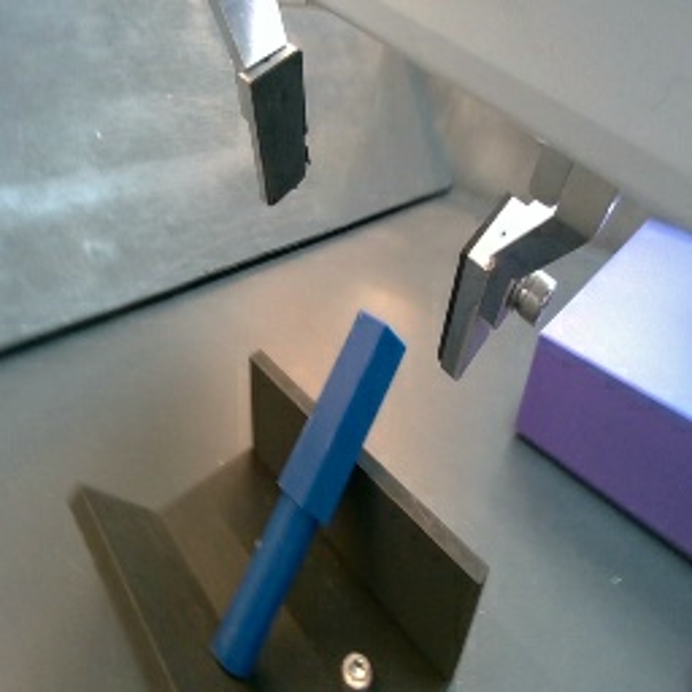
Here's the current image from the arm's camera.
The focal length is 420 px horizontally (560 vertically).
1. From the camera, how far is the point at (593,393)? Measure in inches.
8.3 inches
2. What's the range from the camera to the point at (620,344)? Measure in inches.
8.7 inches
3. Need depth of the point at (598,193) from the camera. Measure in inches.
3.2 inches
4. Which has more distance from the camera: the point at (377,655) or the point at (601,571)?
The point at (601,571)
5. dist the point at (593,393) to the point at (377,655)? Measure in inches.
5.7 inches
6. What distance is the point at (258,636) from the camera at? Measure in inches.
5.4 inches
